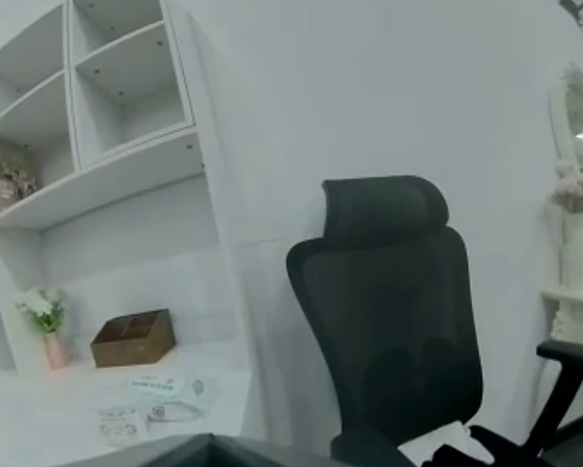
Estimate the distance from the camera to the spot at 188,75.
A) 11.7 cm B) 108.8 cm C) 24.6 cm D) 51.7 cm
D

Compare the depth of the spot at 139,372 and the spot at 391,254. Which is farther?
A) the spot at 391,254 B) the spot at 139,372
A

How far off is the spot at 157,301 from whoever took this picture?
A) 69.0 cm B) 32.9 cm
A

